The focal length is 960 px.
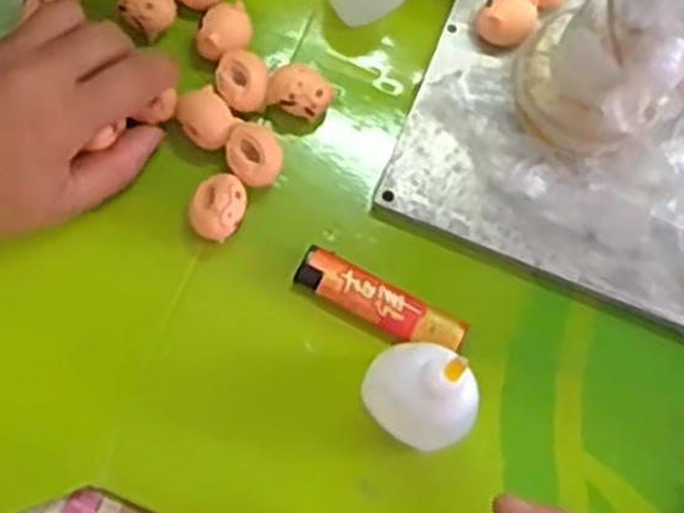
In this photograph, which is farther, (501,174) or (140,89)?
(501,174)

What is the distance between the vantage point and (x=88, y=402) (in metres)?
0.427

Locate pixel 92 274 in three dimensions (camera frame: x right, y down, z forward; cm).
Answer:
(-11.5, 0.8, 43.6)

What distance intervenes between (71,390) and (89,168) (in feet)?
0.327

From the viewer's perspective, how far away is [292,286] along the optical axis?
0.445 m

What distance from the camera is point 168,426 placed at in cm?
42.9

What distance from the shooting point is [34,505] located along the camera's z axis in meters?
0.414

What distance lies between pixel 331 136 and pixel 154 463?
0.575 feet

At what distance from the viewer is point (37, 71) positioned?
0.389 meters

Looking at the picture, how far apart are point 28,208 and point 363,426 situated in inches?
6.94

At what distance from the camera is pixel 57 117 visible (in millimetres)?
396

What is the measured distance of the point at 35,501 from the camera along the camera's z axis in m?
0.414

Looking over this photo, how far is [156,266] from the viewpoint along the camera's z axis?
17.36 inches

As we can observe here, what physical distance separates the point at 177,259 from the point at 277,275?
1.84 inches

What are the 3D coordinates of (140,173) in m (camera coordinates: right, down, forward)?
(-0.096, -0.039, 0.447)

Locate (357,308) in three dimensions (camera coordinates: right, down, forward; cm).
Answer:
(0.6, 2.3, 43.9)

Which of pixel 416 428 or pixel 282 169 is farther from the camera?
pixel 282 169

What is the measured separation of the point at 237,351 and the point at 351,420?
5.9cm

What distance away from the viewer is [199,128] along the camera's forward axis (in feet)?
1.462

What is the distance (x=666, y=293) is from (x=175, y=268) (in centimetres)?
22.7

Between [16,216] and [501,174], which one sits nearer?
[16,216]
